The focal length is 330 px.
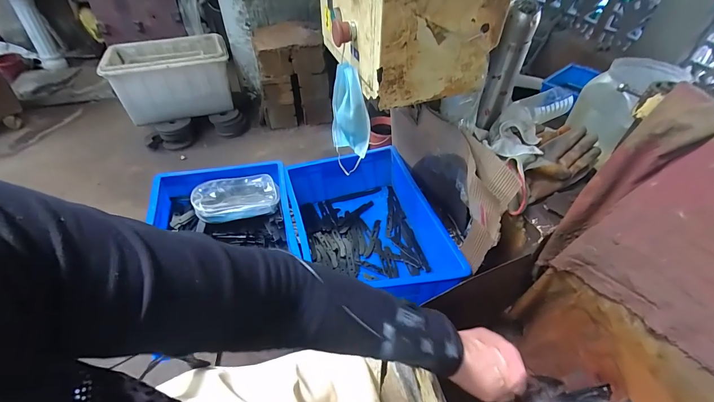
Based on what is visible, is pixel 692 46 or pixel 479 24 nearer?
pixel 479 24

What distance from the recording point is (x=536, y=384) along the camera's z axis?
1.842 feet

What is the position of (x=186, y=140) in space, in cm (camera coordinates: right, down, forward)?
(-111.1, -39.3, 213.7)

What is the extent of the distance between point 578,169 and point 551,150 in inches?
2.20

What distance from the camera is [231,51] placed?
2.273m

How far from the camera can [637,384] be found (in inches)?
15.60

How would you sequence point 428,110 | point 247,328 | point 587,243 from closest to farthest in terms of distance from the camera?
point 247,328, point 587,243, point 428,110

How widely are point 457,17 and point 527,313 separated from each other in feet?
1.632

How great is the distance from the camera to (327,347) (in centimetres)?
32.9

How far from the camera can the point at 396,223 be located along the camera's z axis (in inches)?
33.76

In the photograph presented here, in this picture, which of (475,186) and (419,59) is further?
(475,186)

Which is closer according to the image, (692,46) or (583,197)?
(583,197)

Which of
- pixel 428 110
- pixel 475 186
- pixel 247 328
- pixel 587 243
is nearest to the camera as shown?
pixel 247 328

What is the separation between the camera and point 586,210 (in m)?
0.485

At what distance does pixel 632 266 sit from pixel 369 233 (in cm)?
55.8

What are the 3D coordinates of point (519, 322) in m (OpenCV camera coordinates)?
(0.296, 0.220, 0.594)

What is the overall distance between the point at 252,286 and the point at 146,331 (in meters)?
0.074

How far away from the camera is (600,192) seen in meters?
0.467

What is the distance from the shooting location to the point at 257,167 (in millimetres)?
851

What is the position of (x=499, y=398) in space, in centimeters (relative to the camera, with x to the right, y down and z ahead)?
(16.7, 23.1, 38.2)

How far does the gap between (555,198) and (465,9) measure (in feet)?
1.098

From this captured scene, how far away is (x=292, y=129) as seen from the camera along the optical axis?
2.246 metres

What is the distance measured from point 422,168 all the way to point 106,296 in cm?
68.6
